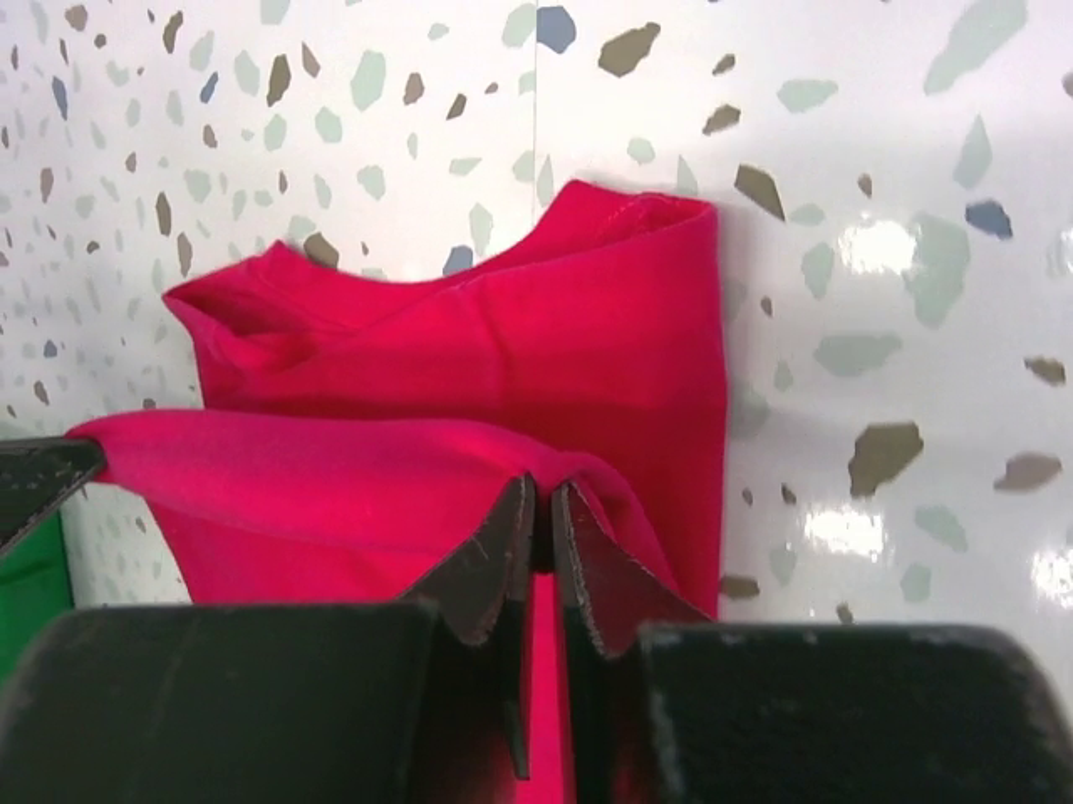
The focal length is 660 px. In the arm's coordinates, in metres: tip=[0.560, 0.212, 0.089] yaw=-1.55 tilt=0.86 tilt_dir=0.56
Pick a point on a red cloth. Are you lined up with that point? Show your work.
Red cloth: at (366, 426)
Going straight down, the gripper lands at: (638, 447)
Offset right in the picture ≈ -0.086 m
Offset up in the picture ≈ 0.002 m
Picture right, in the arm's axes = (cos(yaw), sin(yaw)) = (cos(-1.55), sin(-1.55)) = (0.021, -1.000)
Picture up, in the arm's axes = (-sin(yaw), cos(yaw)) = (1.000, 0.021)
Move = offset right × picture right + offset up × picture up = -0.086 × (0.021, -1.000) + 0.002 × (1.000, 0.021) = (0.000, 0.086) m
Target = tip + move = (0.560, 0.212) + (0.000, 0.086) = (0.560, 0.298) m
Length of the move = √(0.000² + 0.086²) = 0.086 m
Lined up (within 0.02 m)? 0.086 ≥ 0.02, so no
